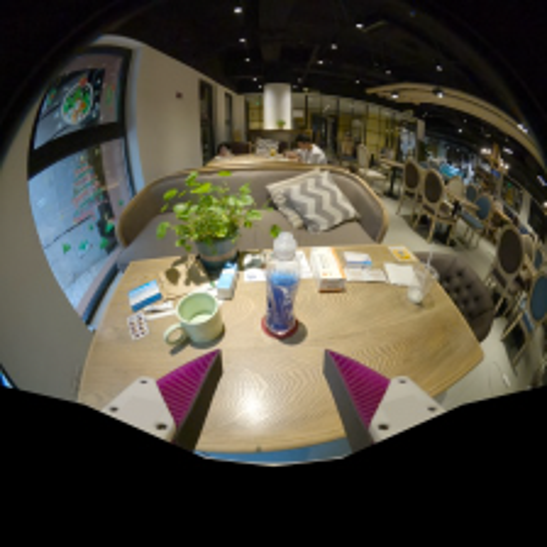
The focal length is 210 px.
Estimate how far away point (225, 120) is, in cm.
409.1
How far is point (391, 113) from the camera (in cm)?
424.5
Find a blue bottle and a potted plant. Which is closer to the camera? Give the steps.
Blue bottle: pixel (284, 269), depth: about 36.8 cm
Potted plant: pixel (213, 220), depth: about 55.2 cm
Compare the depths: 36.8 < 55.2
Closer to the camera: blue bottle
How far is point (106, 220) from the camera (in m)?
1.190
